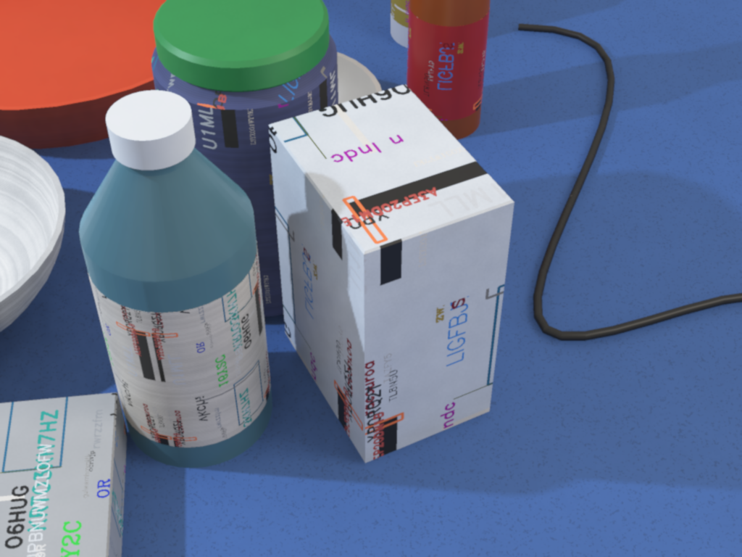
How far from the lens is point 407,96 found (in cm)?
46.2

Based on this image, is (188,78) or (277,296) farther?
(277,296)

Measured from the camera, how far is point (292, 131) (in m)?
0.444

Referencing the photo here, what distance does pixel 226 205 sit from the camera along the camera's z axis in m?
0.411

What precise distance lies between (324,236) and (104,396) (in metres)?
0.125

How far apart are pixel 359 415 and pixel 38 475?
0.133 meters

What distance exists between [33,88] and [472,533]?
0.403m

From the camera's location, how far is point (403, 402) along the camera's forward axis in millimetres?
466

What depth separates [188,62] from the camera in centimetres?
44.5

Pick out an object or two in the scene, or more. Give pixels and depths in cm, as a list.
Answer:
- box (390, 266): 40.5 cm

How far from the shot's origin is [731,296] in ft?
1.801

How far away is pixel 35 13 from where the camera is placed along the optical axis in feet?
2.433

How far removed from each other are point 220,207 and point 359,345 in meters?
0.078

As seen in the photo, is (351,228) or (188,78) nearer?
(351,228)

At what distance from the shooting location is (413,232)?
401 mm

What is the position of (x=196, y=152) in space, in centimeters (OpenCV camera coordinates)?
(-6.5, -4.7, 40.7)

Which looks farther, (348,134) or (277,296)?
(277,296)

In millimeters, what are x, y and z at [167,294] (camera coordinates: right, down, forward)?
(-75, 6, 406)
